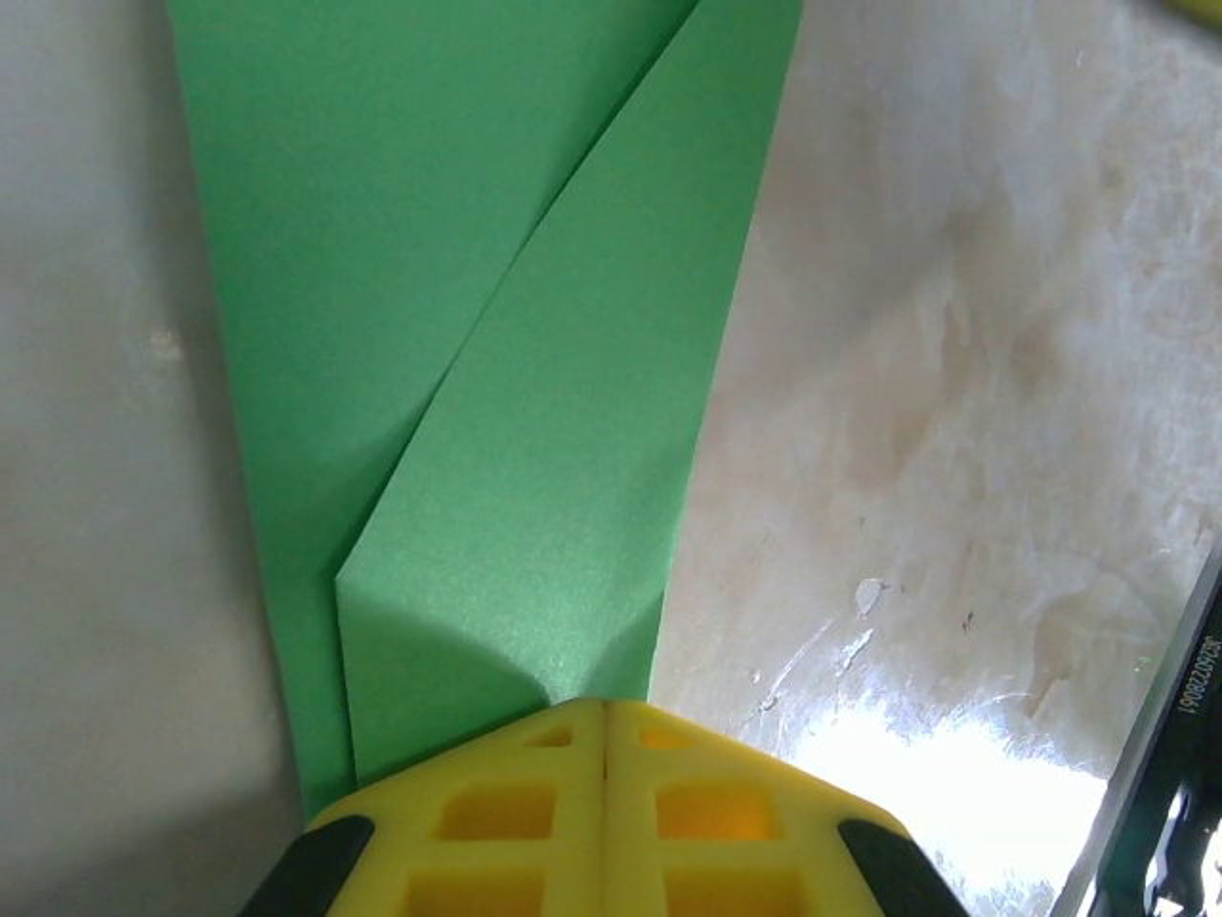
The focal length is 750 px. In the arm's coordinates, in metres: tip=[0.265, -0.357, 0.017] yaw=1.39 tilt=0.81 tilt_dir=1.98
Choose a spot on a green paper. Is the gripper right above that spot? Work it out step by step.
Green paper: at (503, 581)
Spot straight below the gripper: (594, 734)
Gap right in the image ≈ -0.015 m
Gap up in the image ≈ 0.022 m
Image right, in the arm's axes = (cos(yaw), sin(yaw)) = (cos(1.39), sin(1.39)) = (0.180, 0.984)
Image up, in the arm's axes = (-sin(yaw), cos(yaw)) = (-0.984, 0.180)
Move = gap right × image right + gap up × image up = -0.015 × (0.180, 0.984) + 0.022 × (-0.984, 0.180) = (-0.024, -0.011) m
New position = tip + move = (0.265, -0.357) + (-0.024, -0.011) = (0.241, -0.368) m
Distance to move = √((-0.024)² + (-0.011)²) = 0.026 m
Lined up (within 0.02 m)? 0.026 ≥ 0.02, so no
